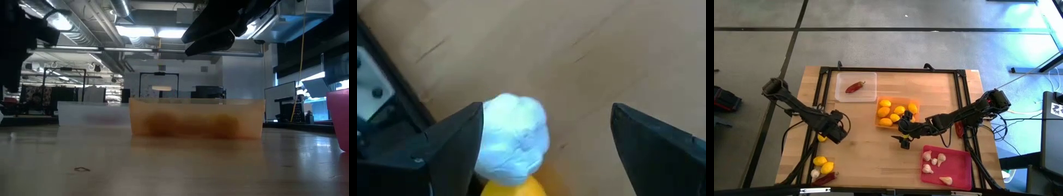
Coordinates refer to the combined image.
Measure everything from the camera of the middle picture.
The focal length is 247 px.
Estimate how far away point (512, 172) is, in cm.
14.9
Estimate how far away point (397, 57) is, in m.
0.222
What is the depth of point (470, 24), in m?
0.201
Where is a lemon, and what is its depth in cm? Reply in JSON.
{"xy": [512, 192], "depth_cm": 16.6}
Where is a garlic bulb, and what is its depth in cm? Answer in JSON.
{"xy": [512, 134], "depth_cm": 15.0}
